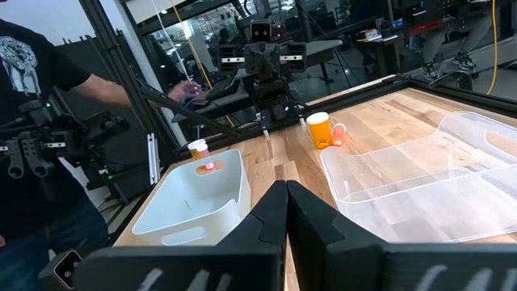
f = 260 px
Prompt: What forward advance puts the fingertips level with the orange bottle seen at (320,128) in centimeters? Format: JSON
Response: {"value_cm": 42.0}

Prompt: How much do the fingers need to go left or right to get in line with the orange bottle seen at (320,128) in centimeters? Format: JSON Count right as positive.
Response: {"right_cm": 10.2}

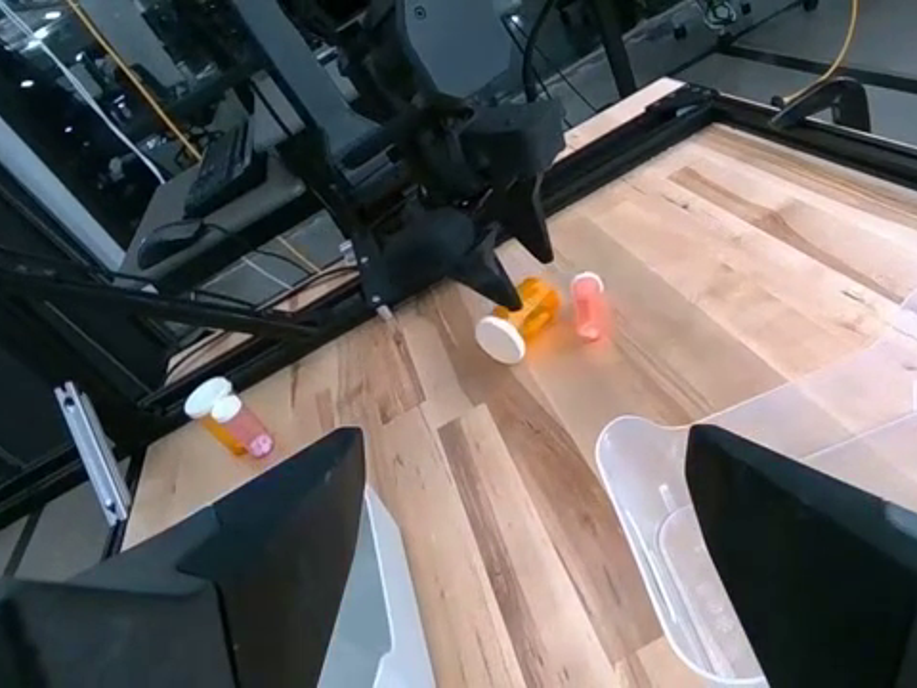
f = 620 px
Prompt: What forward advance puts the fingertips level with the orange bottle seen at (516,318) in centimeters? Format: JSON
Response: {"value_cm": 37.9}

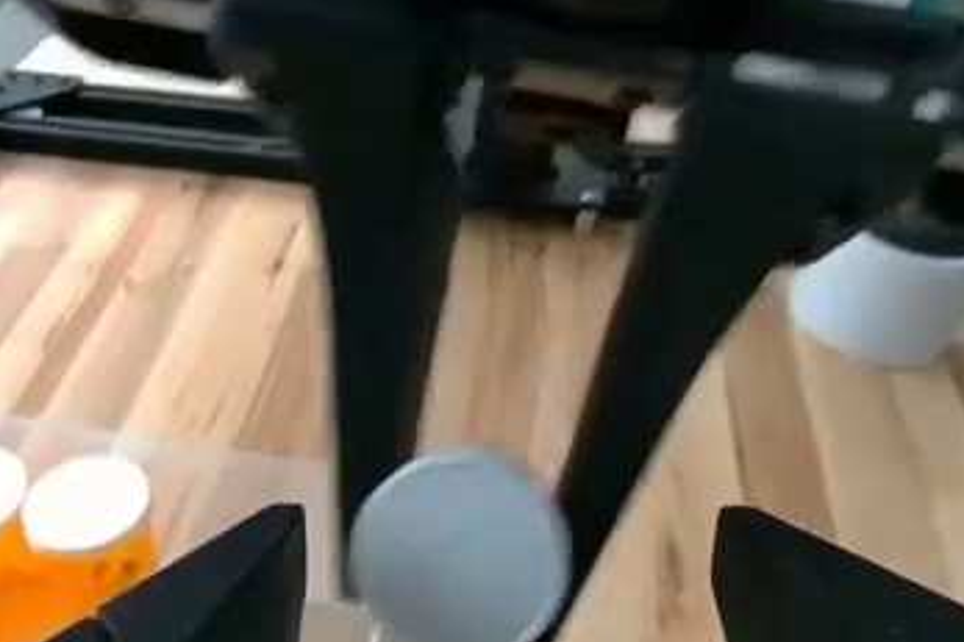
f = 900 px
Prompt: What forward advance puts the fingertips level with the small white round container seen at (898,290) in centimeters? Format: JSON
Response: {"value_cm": 36.4}

